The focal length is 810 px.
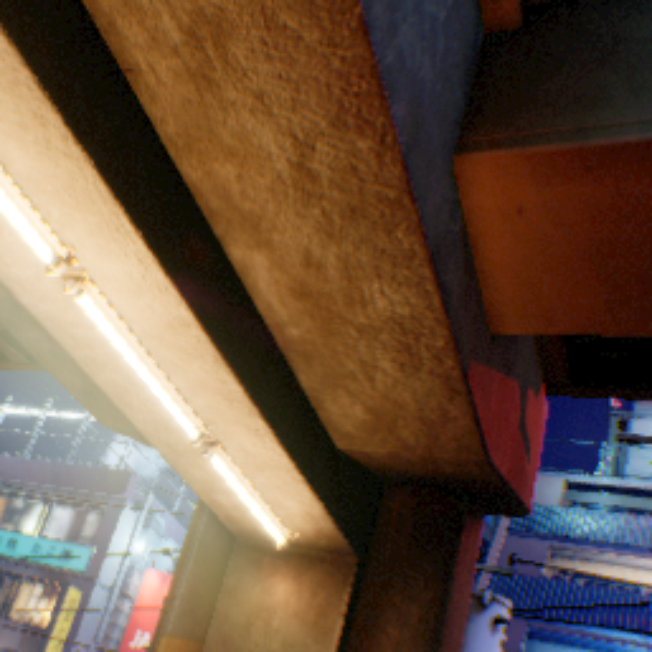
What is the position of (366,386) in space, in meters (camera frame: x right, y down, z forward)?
(0.29, 0.55, 7.27)

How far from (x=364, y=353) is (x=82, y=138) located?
3132 mm

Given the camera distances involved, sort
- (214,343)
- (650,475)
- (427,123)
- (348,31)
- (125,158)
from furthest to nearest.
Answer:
(650,475) → (214,343) → (427,123) → (125,158) → (348,31)

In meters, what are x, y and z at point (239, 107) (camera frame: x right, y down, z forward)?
(-0.54, -1.25, 4.93)

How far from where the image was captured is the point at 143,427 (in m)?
7.58

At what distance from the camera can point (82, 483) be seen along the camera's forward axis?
1097 inches

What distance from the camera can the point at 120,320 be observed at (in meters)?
5.95

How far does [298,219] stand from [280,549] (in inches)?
201

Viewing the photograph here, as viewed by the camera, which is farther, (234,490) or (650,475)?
(650,475)

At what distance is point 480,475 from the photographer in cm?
868

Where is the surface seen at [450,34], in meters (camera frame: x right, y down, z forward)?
(0.72, -1.86, 5.91)

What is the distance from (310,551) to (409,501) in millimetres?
1322

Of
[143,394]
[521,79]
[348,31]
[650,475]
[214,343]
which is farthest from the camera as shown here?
[650,475]

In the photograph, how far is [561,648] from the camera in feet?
75.1

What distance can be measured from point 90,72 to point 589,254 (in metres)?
3.93

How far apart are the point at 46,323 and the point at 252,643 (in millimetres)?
4663

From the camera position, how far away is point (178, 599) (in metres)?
9.83

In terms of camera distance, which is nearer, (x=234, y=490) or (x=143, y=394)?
(x=143, y=394)

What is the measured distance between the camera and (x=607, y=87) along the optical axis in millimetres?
6119

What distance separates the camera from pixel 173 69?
4.78 meters

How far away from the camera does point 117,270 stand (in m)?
5.43

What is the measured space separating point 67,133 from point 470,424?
4426mm
